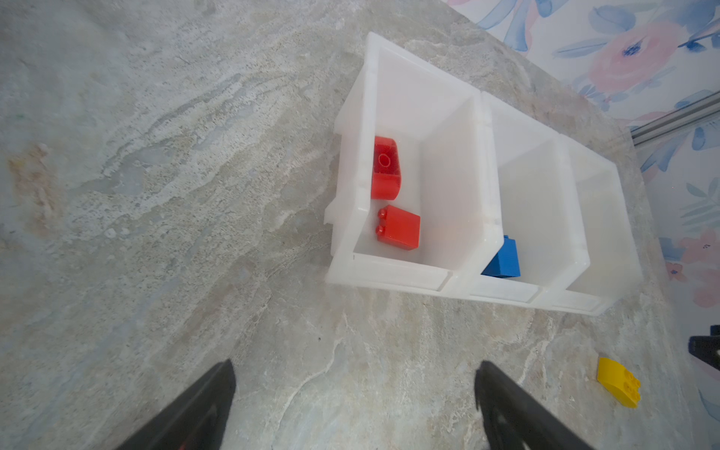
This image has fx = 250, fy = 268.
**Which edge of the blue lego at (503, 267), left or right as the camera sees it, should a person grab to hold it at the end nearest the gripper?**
Left.

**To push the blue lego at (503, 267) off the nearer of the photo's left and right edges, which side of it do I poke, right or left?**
Left.

